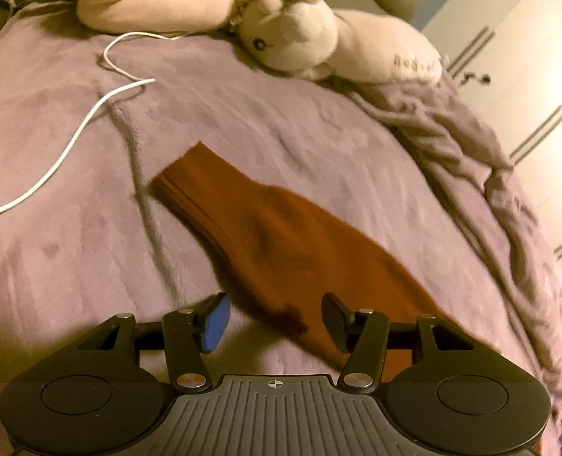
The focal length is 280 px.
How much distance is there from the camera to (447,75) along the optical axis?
794 mm

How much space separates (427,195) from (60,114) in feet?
1.791

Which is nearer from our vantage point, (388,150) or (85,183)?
(85,183)

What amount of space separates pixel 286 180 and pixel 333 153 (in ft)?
0.392

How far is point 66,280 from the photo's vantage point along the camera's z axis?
4.64 inches

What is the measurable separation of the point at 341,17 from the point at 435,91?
0.939 ft

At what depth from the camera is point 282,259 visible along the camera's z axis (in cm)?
18.8

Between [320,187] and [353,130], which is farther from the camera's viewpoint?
[353,130]

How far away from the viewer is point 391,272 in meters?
0.236

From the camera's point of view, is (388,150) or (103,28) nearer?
(103,28)

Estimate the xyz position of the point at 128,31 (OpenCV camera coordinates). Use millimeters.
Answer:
(-194, -254, 256)

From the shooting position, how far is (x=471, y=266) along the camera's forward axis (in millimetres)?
427

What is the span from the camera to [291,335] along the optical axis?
165mm

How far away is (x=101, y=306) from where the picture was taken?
12.2 cm

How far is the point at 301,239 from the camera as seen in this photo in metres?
0.203

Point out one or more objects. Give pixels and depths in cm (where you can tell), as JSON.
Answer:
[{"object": "plush toy", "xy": [291, 37], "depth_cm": 35.3}, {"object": "white cable", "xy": [77, 132]}]

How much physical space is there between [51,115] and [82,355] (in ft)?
0.672

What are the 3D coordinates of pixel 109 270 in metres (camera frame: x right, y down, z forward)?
(-0.095, 0.023, 0.134)
